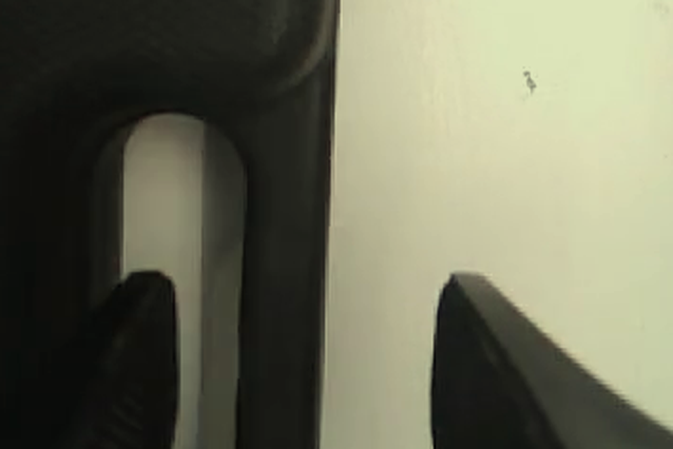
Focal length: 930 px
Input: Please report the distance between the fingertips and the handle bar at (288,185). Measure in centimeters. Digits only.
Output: 4.0
